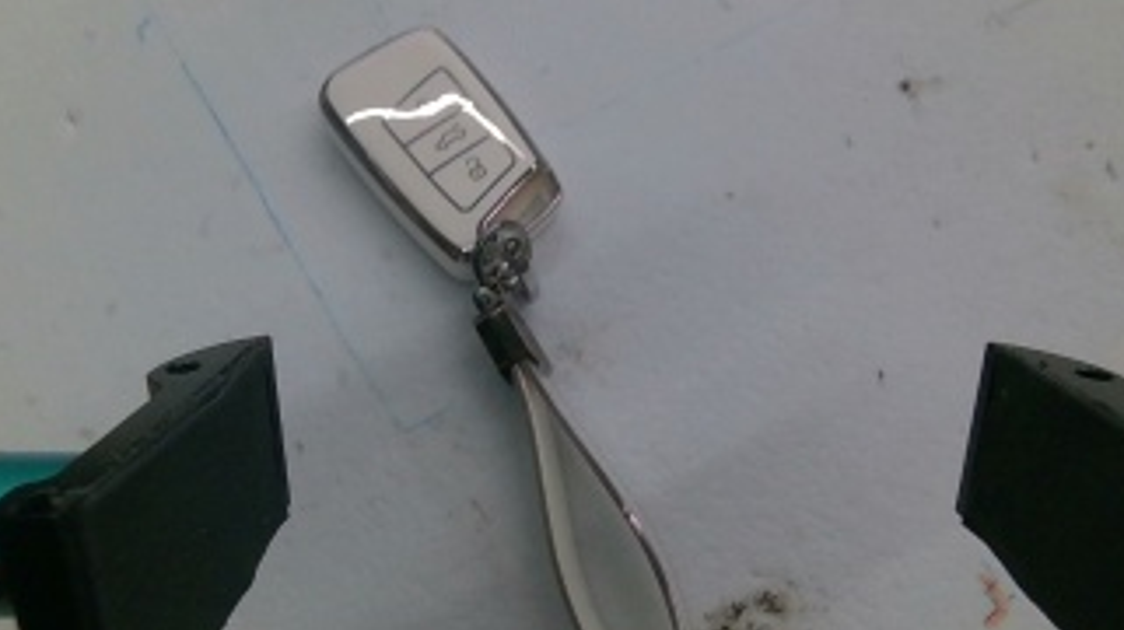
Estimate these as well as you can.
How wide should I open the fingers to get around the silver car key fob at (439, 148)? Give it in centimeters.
about 3.9 cm
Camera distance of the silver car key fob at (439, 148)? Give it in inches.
about 7.3 in
